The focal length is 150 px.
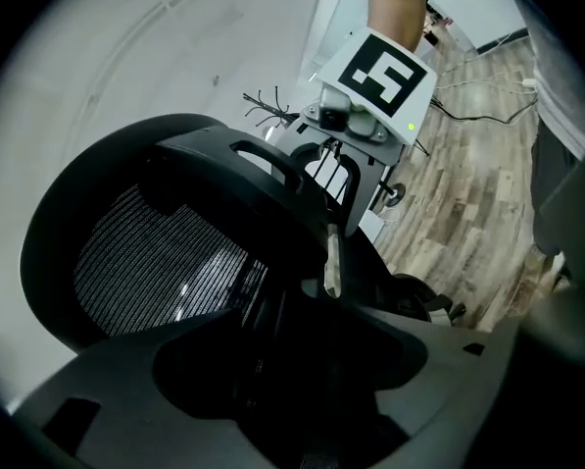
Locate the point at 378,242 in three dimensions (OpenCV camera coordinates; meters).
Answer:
(1.241, 0.117, 1.951)

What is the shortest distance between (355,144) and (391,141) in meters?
0.037

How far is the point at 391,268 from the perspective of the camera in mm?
1557

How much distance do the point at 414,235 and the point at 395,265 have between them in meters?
0.418

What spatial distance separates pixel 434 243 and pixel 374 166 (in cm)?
173.9

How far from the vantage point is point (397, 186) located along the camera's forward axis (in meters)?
2.037

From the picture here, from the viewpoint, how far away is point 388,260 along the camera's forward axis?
1.656m

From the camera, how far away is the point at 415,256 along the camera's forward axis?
1.323 meters

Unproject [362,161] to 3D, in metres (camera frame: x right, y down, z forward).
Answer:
(0.071, -0.075, 0.135)

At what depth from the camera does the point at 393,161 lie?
0.122 meters

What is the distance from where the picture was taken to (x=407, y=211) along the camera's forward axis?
169.1 cm

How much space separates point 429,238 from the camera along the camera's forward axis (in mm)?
1248

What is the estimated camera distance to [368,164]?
13.6 centimetres

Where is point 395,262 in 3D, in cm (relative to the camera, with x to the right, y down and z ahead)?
(123.5, 33.4, 154.9)

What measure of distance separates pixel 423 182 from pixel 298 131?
236.9cm

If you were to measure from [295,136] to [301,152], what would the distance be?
0.018 m

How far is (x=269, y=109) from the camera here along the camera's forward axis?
5.052 ft
